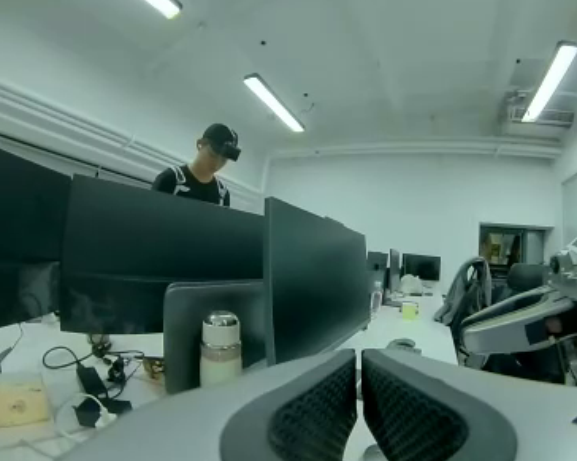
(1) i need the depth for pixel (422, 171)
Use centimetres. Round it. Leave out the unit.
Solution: 325
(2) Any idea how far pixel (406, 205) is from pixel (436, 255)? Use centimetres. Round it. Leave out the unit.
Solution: 91
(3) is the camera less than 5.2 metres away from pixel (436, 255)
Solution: Yes
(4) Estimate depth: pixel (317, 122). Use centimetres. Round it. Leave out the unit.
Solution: 395
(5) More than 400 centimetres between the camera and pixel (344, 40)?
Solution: No
